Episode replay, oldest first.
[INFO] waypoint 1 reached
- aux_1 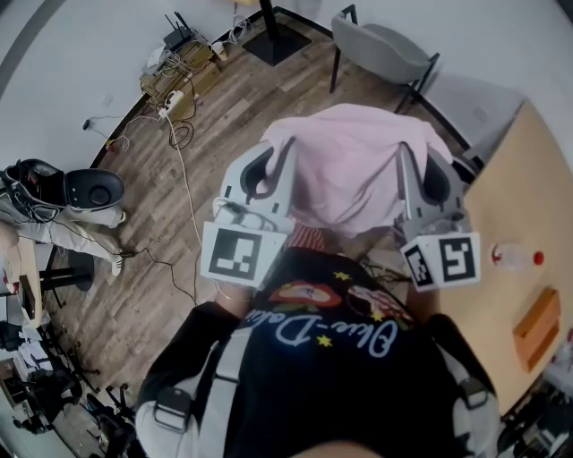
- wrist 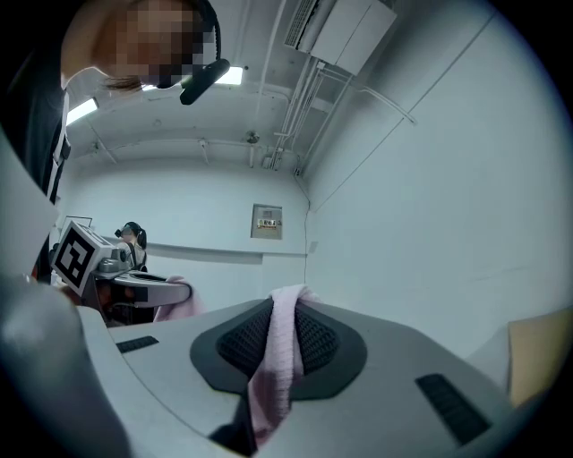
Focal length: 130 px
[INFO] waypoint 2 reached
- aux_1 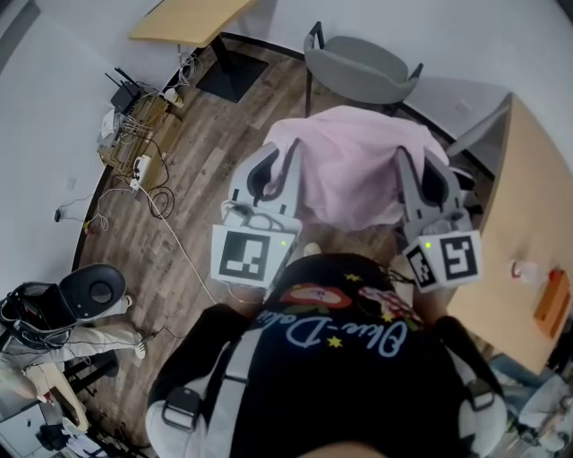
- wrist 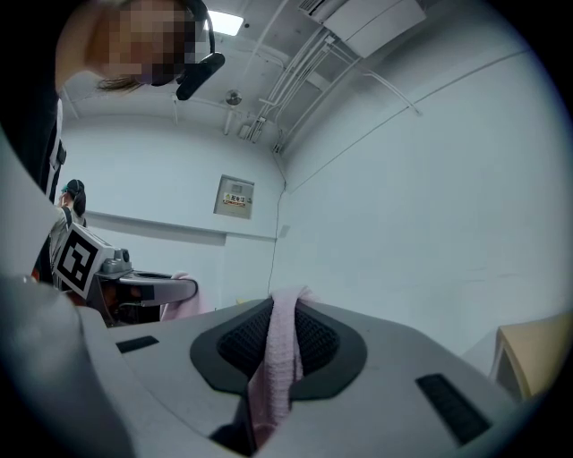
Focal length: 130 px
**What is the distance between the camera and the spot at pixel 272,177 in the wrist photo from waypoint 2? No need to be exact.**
2.0 m

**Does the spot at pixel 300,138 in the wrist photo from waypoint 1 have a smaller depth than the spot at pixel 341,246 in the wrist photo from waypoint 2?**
nope

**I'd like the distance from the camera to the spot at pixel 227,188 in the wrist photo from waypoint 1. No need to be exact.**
2.0 m

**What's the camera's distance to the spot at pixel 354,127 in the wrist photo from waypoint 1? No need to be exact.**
1.2 m

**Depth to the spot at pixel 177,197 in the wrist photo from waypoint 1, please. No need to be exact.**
1.8 m

